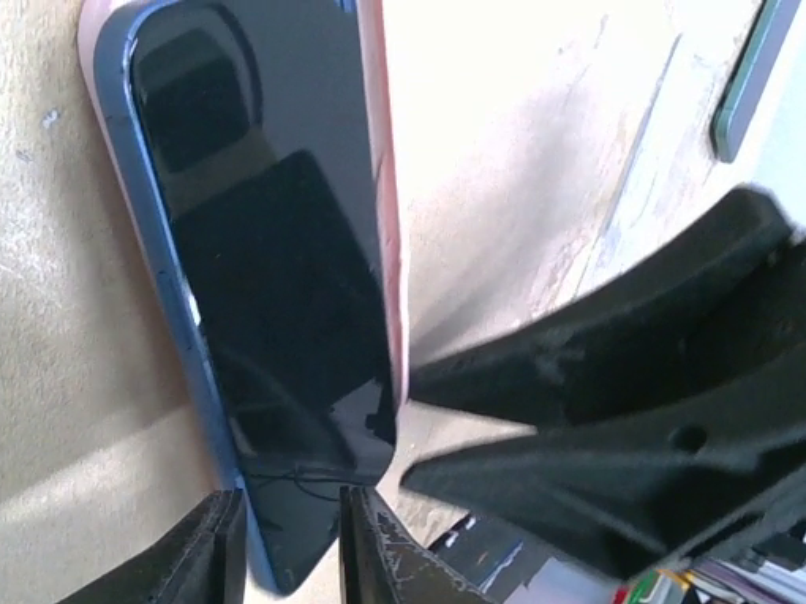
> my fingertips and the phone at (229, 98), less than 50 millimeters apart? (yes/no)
no
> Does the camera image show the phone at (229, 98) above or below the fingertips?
above
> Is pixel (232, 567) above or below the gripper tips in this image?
below
